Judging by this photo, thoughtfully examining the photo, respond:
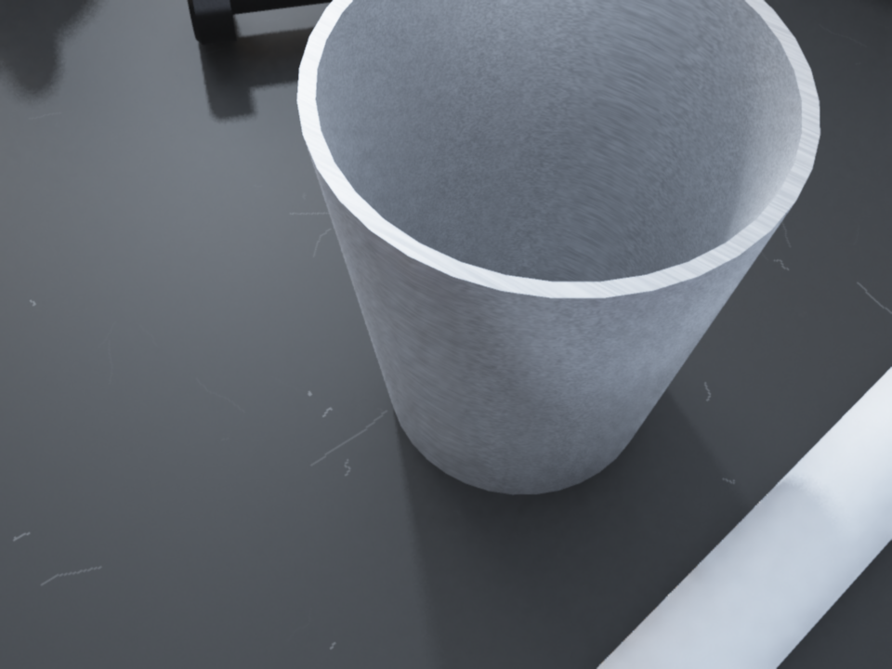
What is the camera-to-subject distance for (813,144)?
19.3 centimetres

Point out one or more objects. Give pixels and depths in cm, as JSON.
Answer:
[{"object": "cup", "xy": [548, 196], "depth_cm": 27.5}]

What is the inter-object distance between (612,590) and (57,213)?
0.577 feet

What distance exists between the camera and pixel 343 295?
0.297m

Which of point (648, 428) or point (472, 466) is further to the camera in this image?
point (648, 428)

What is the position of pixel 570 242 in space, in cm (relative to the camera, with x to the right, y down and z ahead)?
(3.1, -2.3, 28.4)

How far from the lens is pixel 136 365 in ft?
0.932

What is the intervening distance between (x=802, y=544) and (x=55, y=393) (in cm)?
17.6

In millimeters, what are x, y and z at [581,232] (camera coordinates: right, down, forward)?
(33, -25, 280)

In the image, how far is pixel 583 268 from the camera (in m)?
0.287

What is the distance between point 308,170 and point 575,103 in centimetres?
9.4

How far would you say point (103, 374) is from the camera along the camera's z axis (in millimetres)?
282

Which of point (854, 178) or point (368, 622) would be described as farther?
point (854, 178)

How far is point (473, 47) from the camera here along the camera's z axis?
0.241 meters

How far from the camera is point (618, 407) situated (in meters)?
0.226

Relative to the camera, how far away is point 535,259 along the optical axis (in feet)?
0.956

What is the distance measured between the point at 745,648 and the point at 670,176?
0.099 meters

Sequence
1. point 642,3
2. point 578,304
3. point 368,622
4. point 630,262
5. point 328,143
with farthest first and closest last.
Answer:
point 630,262 > point 368,622 > point 642,3 > point 328,143 > point 578,304
